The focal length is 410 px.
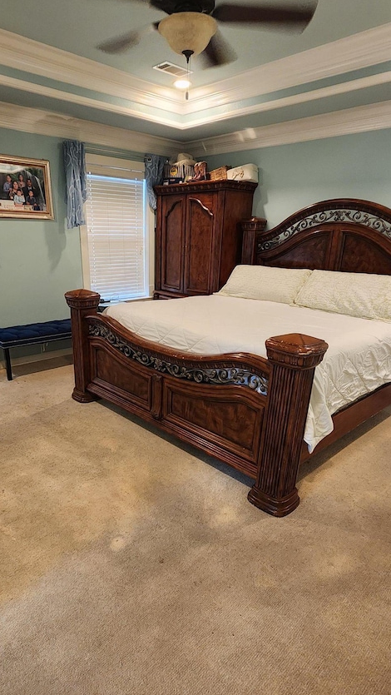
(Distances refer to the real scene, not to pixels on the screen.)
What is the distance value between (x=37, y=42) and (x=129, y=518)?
329cm

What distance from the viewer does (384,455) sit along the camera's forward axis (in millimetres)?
2701

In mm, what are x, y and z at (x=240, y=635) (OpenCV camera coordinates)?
(162, 1040, 1378)

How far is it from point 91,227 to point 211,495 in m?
3.50

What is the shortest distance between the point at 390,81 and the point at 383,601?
3.24 meters

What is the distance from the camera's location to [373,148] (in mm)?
3836

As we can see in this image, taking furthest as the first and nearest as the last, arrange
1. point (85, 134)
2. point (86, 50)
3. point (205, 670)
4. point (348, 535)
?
1. point (85, 134)
2. point (86, 50)
3. point (348, 535)
4. point (205, 670)

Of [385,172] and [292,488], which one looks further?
[385,172]

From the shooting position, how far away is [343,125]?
3944mm

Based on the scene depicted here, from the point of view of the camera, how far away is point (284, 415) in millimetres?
1984

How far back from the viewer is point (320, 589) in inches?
63.1

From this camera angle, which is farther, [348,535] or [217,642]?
[348,535]

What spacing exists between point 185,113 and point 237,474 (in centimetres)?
368

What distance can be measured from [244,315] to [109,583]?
2.13 meters

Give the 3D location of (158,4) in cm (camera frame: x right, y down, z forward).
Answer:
(-20, -173, 233)

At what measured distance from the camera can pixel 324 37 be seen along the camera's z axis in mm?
3122

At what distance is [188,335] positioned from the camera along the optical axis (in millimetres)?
2581

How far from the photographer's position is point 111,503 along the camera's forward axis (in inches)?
81.5

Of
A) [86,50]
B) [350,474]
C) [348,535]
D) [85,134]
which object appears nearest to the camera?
[348,535]

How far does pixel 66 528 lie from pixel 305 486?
52.5 inches

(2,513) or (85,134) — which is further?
(85,134)

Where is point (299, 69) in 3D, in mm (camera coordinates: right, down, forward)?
(765, -2059, 3449)

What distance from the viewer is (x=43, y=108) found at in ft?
12.5
